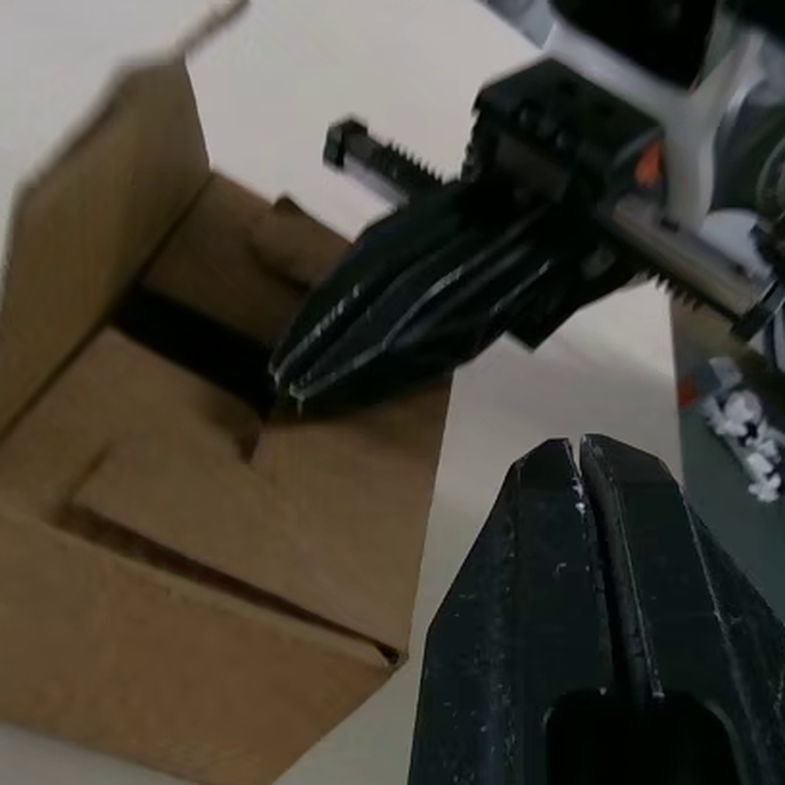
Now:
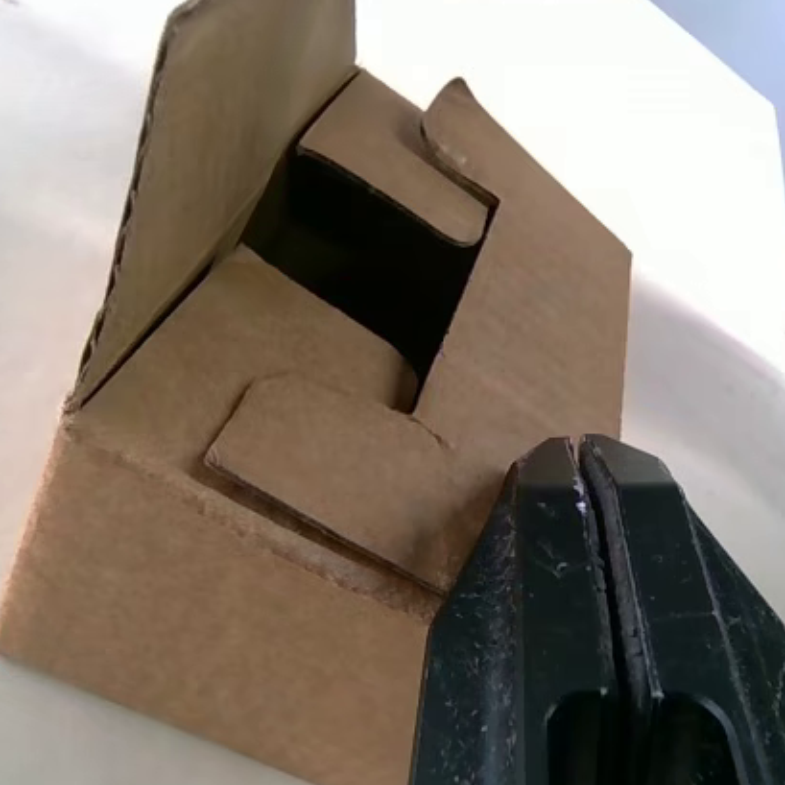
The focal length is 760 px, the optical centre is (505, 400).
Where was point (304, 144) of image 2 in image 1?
[166, 241]
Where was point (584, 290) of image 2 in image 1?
hidden
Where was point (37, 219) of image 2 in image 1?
out of view
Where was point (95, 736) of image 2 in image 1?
out of view
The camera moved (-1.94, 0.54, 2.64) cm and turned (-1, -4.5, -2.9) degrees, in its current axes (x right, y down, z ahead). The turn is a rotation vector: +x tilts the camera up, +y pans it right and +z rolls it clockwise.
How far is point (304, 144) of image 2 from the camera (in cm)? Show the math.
Same point in image 1: (166, 241)
Lens distortion: small
With the camera's turn undone = (166, 241) rotated by (1, 4.5, 2.9) degrees = (243, 217)
Disparity in y = 217 - 144 = 73 px
Pixels from centre = 217 - 400 = -183 px
Depth = (focal length * move down - pixels from centre * move ahead) / disparity = (760 * 0.54 - (-183) * 2.64) / 73 = (410.4 - (-483.12)) / 73 = 893.52 / 73 = 12.2 cm
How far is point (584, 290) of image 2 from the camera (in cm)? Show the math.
Same point in image 1: hidden, so can't triangulate
Estimated depth: about 14.3 cm
